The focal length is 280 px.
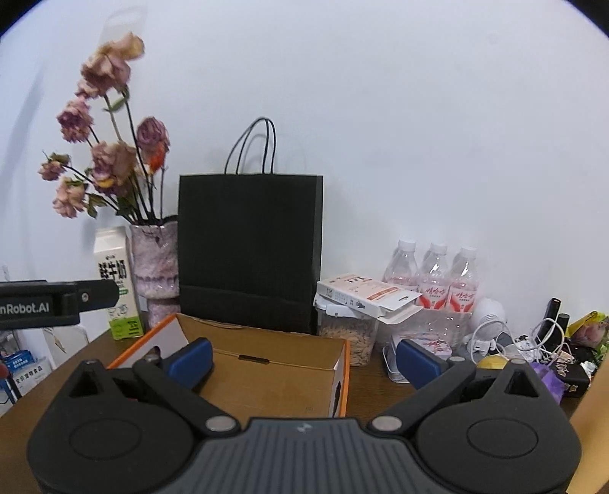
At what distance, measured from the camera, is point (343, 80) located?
1.414 ft

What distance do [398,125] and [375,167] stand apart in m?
0.092

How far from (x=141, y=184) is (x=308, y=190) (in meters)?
0.342

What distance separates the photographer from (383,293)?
43.9cm

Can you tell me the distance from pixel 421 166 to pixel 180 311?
1.812ft

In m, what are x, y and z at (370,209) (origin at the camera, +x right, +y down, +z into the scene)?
(0.119, -0.119, 0.504)

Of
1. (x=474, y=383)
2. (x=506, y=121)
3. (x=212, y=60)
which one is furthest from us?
(x=212, y=60)

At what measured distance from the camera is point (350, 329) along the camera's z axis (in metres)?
0.469

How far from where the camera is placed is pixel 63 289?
109mm

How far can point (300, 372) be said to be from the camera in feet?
1.550

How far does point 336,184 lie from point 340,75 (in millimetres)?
219

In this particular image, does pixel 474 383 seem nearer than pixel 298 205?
Yes

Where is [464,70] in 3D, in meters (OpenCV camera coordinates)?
(0.306, -0.395, 0.374)

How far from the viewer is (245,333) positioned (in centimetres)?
48.3

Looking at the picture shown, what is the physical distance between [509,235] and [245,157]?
0.553 m

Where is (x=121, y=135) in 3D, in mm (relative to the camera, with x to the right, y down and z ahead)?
(-460, -348, 531)

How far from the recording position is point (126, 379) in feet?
0.238

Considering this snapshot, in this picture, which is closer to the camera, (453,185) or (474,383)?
(474,383)

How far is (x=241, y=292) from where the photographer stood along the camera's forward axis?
474mm

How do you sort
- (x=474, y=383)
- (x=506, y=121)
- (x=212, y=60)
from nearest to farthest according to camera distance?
(x=474, y=383) < (x=506, y=121) < (x=212, y=60)

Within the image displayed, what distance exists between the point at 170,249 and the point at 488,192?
0.616 m

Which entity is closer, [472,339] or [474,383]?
[474,383]

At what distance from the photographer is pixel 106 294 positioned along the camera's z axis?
154mm
